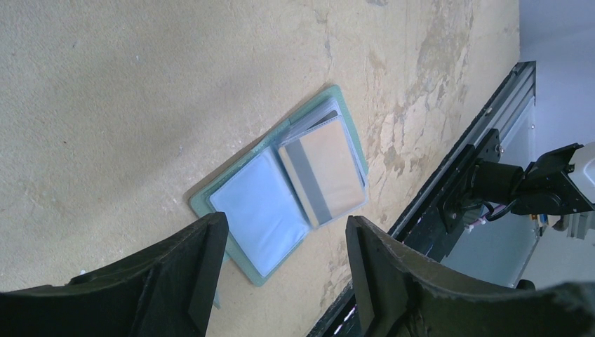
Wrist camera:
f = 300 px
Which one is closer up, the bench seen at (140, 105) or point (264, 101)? The bench seen at (140, 105) is in front.
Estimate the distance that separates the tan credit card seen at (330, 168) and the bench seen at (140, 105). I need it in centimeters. Looks like 14.7 centimeters.
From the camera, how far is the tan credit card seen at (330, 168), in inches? Depth: 10.0 inches.
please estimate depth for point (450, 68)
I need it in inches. Estimated at 15.8 inches.
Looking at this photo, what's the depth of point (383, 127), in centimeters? Close to 33.3 centimeters.
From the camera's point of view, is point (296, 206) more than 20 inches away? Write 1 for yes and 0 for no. 0
